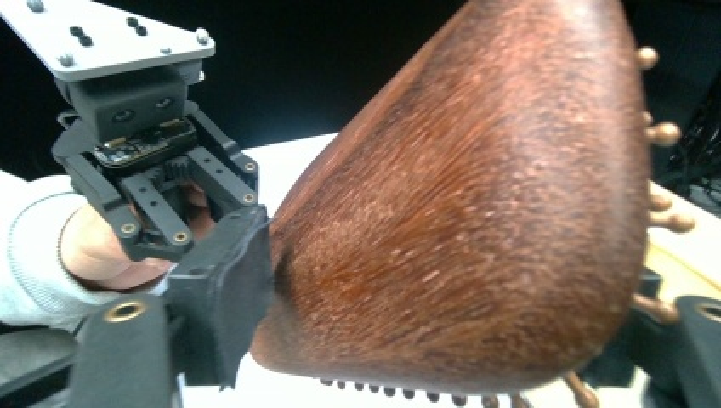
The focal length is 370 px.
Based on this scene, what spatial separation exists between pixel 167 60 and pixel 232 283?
130 millimetres

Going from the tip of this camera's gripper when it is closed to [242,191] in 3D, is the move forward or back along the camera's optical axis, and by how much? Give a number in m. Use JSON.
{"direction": "forward", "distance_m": 0.075}

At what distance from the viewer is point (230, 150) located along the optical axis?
0.201m

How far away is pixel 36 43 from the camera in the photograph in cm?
14.6

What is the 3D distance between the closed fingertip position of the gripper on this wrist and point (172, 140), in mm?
136

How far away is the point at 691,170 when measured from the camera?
4.741ft

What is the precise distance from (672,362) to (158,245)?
0.177 meters

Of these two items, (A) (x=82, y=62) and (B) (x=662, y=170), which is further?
(B) (x=662, y=170)

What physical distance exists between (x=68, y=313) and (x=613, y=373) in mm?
334

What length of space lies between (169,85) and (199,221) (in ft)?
0.265

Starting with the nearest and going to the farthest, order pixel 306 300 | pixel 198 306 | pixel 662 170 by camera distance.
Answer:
pixel 198 306
pixel 306 300
pixel 662 170

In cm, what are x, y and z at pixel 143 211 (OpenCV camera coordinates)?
(-9.9, 0.4, 16.8)

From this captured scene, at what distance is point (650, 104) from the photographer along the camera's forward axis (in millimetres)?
1315

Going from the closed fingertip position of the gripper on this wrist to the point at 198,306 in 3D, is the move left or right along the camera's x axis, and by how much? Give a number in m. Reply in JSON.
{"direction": "left", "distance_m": 0.041}

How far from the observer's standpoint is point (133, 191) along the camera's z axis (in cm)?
17.0

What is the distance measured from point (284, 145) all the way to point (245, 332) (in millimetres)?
472

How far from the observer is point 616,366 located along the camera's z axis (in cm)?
6.9

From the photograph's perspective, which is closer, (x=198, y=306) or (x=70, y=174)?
(x=198, y=306)

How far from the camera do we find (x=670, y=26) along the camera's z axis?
1157 millimetres

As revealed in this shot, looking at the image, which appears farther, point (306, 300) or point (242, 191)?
point (242, 191)

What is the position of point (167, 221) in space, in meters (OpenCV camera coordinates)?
(-0.086, 0.008, 0.164)

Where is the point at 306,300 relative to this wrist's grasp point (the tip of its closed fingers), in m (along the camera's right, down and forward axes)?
(-0.024, 0.020, -0.010)

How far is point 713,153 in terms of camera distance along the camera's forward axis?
1461 millimetres

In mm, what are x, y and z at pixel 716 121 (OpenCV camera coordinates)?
(1352, -311, 1395)

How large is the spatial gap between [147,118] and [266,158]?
1.054 feet

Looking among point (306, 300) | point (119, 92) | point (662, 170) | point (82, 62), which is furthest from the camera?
point (662, 170)

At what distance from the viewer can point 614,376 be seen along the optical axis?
2.74 inches
